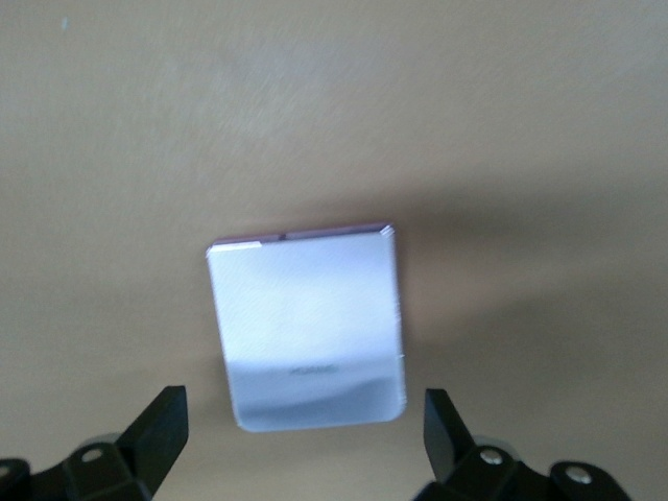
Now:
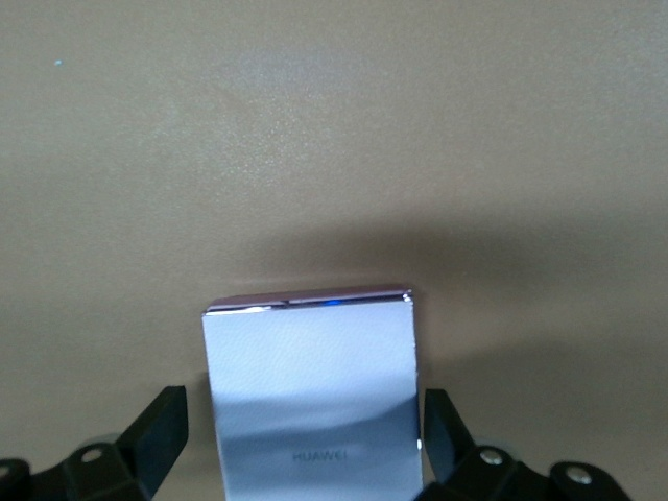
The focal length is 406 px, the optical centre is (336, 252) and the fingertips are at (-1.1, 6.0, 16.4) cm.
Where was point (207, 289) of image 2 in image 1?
[210, 231]
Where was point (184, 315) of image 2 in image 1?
[190, 262]
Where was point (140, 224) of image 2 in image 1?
[148, 173]
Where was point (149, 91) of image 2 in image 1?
[151, 49]
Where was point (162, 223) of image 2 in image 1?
[167, 172]
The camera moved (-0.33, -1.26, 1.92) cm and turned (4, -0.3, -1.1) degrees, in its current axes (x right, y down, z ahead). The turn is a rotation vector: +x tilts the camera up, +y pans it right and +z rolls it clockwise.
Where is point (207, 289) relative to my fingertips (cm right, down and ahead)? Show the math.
Same point in image 1: (210, 231)
Lens distortion: small
With the camera's turn undone = (210, 231) rotated by (-4, 0.3, 1.1) degrees = (213, 257)
Disparity in y = 257 - 289 = -32 px
Pixels from centre = 257 - 252 = 5 px
Depth = (focal length * move down - pixels from centre * move ahead) / disparity = (406 * (-1.26) - 5 * 1.92) / (-32) = (-511.56 - 9.6) / (-32) = -521.16 / (-32) = 16.3 cm
Right of the camera = (x - centre x) * depth / focal length = (207 - 336) * 16.3 / 406 = -5.2 cm
Down from the camera = (y - centre y) * depth / focal length = (289 - 252) * 16.3 / 406 = 1.5 cm
Offset = (right, down, depth) - fingertips = (-5.2, 1.5, 16.3) - (-1.1, 6.0, 16.4) = (-4.1, -4.5, -0.1) cm
If I closed now, would that point be between the fingertips? no
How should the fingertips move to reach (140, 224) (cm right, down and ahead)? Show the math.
Same point in image 1: (148, 173)
Lens distortion: small
With the camera's turn undone = (148, 173) rotated by (-4, 0.3, 1.1) degrees = (154, 199)
Disparity in y = 199 - 224 = -25 px
Pixels from centre = 199 - 252 = -53 px
Depth = (focal length * move down - pixels from centre * move ahead) / disparity = (406 * (-1.26) - (-53) * 1.92) / (-25) = (-511.56 - (-101.76)) / (-25) = -409.8 / (-25) = 16.4 cm
Right of the camera = (x - centre x) * depth / focal length = (140 - 336) * 16.4 / 406 = -7.9 cm
Down from the camera = (y - centre y) * depth / focal length = (224 - 252) * 16.4 / 406 = -1.1 cm
Offset = (right, down, depth) - fingertips = (-7.9, -1.1, 16.4) - (-1.1, 6.0, 16.4) = (-6.8, -7.1, 0.0) cm
If I closed now, would that point be between the fingertips? no
